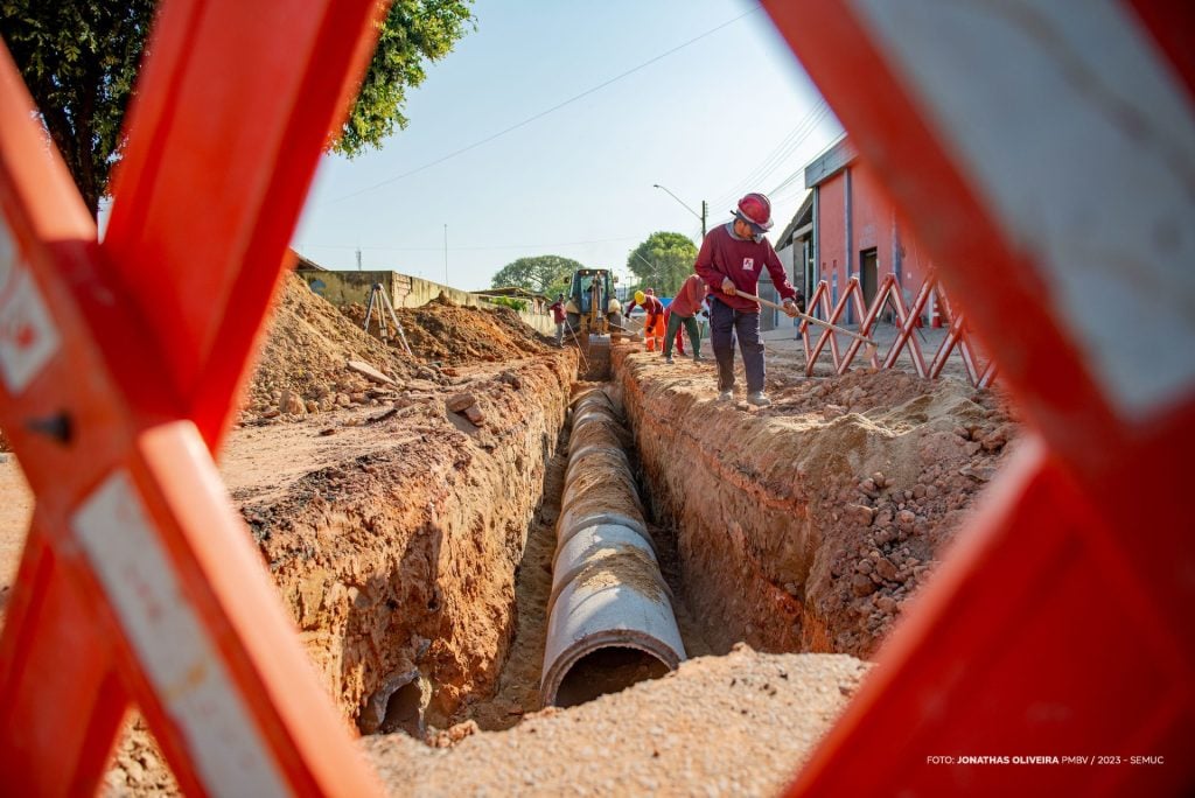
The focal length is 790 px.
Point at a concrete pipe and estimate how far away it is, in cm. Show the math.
Pixel: (605, 572)
Endpoints: (595, 391), (607, 692)
Size in pixels = √((607 − 595)² + (692 − 391)²) = 301 px
True size ≈ 177.4 cm
Distance from the camera = focal length × true size / size in pixels = 790 × 177.4 / 301 = 465.6 cm
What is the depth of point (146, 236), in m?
1.570
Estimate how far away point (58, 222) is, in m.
1.548
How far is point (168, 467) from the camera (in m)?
1.498
